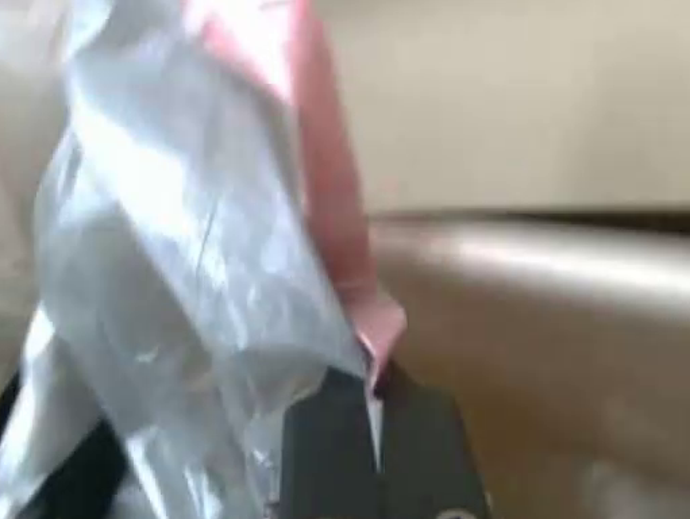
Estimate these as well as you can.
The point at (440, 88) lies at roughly 34.2cm from the camera.
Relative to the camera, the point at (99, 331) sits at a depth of 15.1cm.
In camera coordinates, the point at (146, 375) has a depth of 15.3cm.
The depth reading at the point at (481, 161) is 35.7cm.
